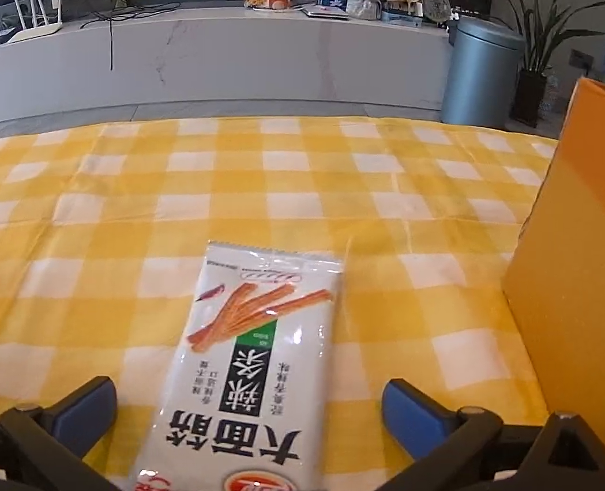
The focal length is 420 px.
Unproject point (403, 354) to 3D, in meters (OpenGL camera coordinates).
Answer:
(0.043, -0.044, -0.173)

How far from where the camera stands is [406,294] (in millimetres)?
200

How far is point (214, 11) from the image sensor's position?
1352mm

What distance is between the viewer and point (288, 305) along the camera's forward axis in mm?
175

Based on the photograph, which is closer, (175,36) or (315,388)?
(315,388)

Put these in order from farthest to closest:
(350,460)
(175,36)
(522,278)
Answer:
1. (175,36)
2. (522,278)
3. (350,460)

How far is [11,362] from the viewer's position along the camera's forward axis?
0.148 metres

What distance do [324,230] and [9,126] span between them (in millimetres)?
1593

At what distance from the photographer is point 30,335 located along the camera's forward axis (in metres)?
0.160

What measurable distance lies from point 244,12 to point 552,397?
1.495 metres

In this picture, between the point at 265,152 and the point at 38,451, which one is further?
the point at 265,152

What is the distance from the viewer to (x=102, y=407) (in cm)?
11.6

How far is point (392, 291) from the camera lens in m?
0.201

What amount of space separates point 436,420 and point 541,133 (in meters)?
1.794

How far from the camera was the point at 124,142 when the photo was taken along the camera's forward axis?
300mm

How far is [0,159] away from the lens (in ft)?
0.920

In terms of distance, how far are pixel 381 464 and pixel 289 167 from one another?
0.198 m

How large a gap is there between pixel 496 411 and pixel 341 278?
9.4cm

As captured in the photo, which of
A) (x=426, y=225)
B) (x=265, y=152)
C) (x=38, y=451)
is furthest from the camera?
(x=265, y=152)

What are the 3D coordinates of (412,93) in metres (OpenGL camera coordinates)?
(0.413, 0.562, -1.490)

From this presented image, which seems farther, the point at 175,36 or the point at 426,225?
the point at 175,36

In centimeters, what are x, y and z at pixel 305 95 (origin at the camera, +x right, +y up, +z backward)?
(2.1, 53.0, -147.1)
